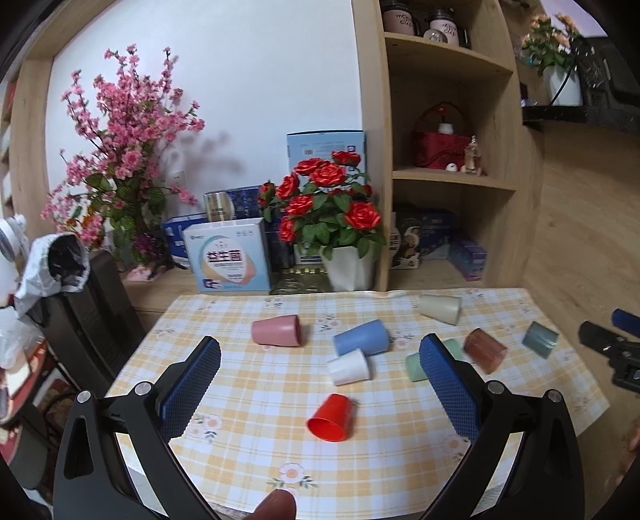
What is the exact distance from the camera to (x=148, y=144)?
2.438 ft

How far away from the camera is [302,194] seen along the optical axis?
0.552 meters

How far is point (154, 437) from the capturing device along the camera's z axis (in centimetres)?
4.5

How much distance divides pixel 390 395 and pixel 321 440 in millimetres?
154

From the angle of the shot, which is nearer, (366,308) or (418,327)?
(418,327)

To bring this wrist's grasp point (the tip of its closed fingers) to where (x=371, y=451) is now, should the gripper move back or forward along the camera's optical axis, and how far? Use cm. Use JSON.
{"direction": "forward", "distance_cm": 17.1}

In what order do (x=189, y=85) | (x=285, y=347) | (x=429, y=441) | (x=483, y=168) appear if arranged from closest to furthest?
(x=429, y=441)
(x=285, y=347)
(x=483, y=168)
(x=189, y=85)

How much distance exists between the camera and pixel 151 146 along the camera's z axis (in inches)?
30.02

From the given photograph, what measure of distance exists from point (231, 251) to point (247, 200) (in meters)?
0.183

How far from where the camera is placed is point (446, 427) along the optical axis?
1.030 feet

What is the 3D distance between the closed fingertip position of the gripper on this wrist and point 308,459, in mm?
315

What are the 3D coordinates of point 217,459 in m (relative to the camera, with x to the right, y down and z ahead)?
(-0.165, 0.317, 0.284)

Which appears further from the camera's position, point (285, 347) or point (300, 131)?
point (300, 131)

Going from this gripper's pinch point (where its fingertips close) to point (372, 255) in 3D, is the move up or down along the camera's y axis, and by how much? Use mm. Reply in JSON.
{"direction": "up", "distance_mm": 64}

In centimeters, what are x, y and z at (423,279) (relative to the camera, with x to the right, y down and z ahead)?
(37.2, 4.8, 81.6)

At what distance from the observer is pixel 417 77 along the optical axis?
653 millimetres

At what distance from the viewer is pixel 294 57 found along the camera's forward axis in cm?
68.3

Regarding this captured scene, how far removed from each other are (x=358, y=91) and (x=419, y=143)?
30.5 centimetres

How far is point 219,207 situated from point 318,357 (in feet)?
1.987

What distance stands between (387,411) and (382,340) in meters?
0.147

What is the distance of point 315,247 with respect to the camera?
638 millimetres

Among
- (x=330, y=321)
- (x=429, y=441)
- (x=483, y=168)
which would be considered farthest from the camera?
(x=483, y=168)

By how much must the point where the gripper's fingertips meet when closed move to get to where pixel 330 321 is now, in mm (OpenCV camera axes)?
(30, 107, 481)

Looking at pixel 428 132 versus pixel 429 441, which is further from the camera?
pixel 428 132

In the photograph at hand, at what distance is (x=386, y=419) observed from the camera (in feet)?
1.160

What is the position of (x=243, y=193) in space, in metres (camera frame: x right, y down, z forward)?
(-0.254, -0.242, 0.775)

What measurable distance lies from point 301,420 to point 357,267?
0.423 meters
